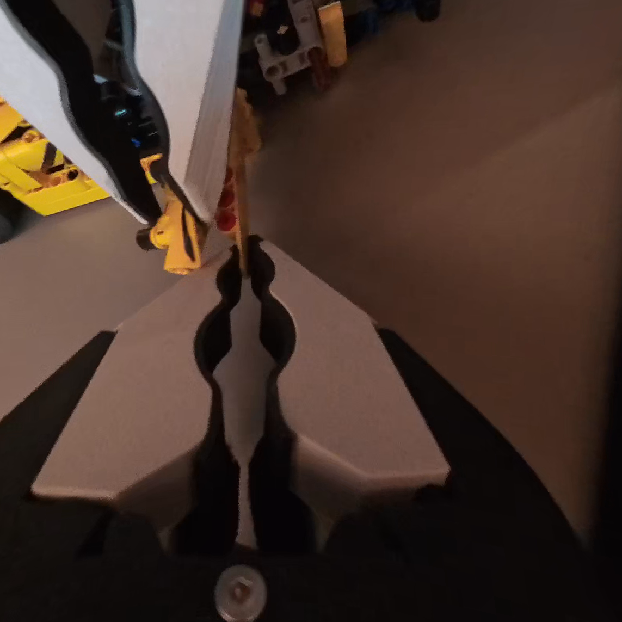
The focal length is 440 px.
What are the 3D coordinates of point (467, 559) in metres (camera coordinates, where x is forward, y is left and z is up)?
(0.062, -0.019, -0.032)

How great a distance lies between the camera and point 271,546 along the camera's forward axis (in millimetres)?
136

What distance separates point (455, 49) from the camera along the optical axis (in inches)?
6.67

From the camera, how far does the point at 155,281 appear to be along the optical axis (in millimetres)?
166

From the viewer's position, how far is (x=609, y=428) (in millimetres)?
132

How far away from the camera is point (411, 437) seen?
0.077 m

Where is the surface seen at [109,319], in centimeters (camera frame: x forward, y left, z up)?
(16.5, 8.1, -0.3)

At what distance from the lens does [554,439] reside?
5.24 inches

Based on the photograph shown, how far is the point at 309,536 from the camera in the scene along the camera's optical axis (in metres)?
0.136

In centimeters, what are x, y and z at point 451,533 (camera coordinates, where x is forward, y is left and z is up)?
(6.4, -1.8, -3.0)

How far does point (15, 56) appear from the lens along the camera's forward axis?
8.0cm

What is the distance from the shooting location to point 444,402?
0.275 ft
